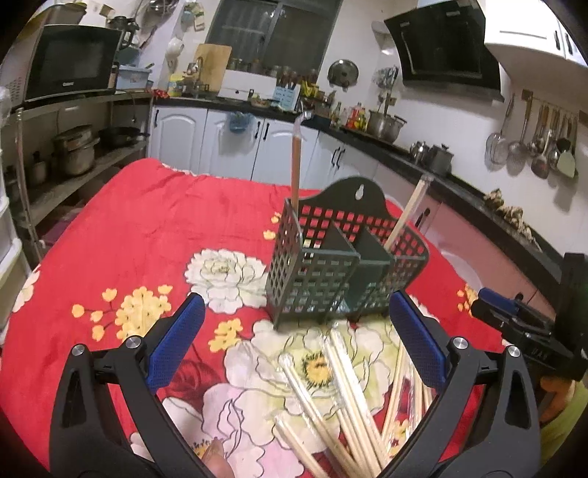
The point at (344, 147) and the table at (154, 228): which of them is farther from the lens?

The point at (344, 147)

Range to the point at (367, 385)?

19.0cm

Distance of the point at (323, 316) from the lens?

25.3cm

Compute the depth of the point at (145, 218) in camera coordinates.

31.7cm

need distance the table at (154, 228) to the point at (233, 329)

20.8cm

camera to the point at (463, 229) distance pls

47.7cm

What's the depth to the point at (233, 329)?

21.5cm

What's the depth to the point at (314, 298)?

23.4cm

